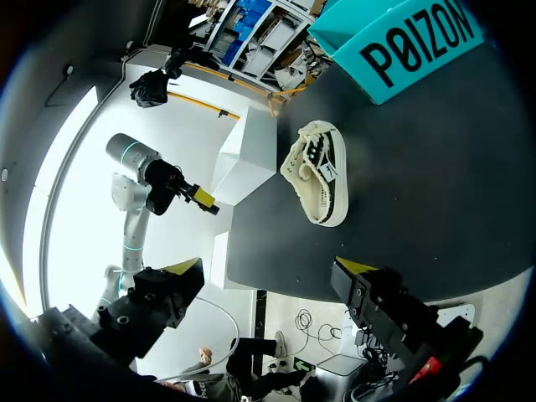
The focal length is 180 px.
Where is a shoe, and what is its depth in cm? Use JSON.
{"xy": [318, 172], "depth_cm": 30.1}
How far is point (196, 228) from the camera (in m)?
1.55
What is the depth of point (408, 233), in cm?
19.9
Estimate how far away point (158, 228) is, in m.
1.36
